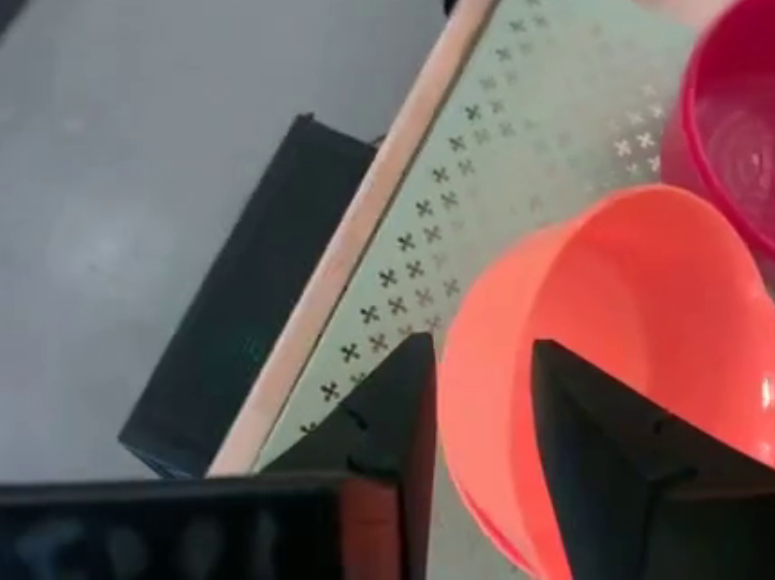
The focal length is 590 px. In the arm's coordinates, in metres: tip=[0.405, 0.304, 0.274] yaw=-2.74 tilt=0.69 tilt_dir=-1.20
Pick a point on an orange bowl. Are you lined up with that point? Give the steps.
Orange bowl: at (633, 364)
Spot straight below the gripper: (473, 394)
Gap right in the picture: about 0.064 m
Gap up in the picture: about 0.018 m
Picture right, in the arm's axes = (cos(yaw), sin(yaw)) = (cos(-2.74), sin(-2.74)) = (-0.920, -0.391)
Picture up, in the arm's axes = (-sin(yaw), cos(yaw)) = (0.391, -0.920)
Move = gap right * picture right + gap up * picture up = 0.064 * (-0.920, -0.391) + 0.018 * (0.391, -0.920) = (-0.052, -0.042) m
New position = tip + move = (0.405, 0.304) + (-0.052, -0.042) = (0.353, 0.262) m
Length of the move = sqrt((-0.052)^2 + (-0.042)^2) = 0.067 m
Lined up (within 0.02 m)? 0.067 >= 0.02, so no
